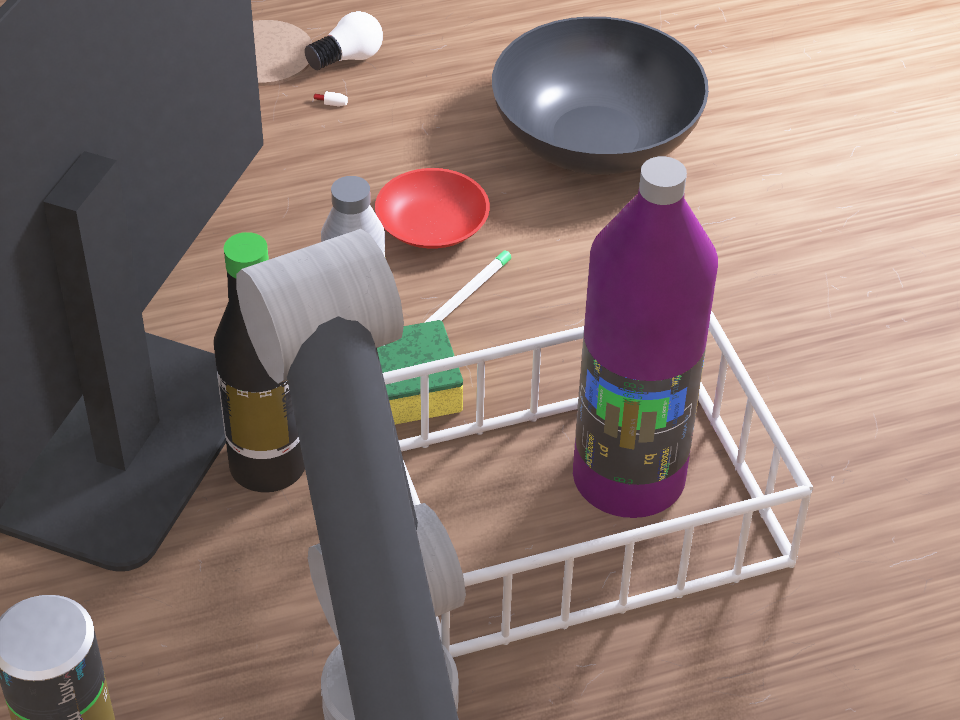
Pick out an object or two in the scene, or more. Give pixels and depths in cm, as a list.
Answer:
- bulb [346,41]: 178.5 cm
- plug [332,99]: 176.4 cm

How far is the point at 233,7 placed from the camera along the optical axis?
1470 mm

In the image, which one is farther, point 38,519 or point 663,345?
point 38,519

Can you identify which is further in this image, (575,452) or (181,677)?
(575,452)

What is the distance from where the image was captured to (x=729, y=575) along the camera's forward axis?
1401 millimetres

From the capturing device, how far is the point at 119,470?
145.9 cm

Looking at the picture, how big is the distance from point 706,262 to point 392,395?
30.8 centimetres

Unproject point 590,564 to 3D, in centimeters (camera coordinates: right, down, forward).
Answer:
(8.2, 15.2, 141.8)

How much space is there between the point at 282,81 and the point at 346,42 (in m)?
0.07

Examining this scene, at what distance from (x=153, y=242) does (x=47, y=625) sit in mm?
346

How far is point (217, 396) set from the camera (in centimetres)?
151.2

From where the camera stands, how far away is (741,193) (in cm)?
169.9

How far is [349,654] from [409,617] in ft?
0.13

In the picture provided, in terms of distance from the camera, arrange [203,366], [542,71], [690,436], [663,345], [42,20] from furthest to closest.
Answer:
[542,71]
[203,366]
[690,436]
[663,345]
[42,20]

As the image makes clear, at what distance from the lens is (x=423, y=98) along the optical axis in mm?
1782

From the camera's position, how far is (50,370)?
1.35 meters

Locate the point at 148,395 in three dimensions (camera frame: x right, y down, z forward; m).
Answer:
(-0.254, 0.027, 1.459)

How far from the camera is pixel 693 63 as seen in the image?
1.73m
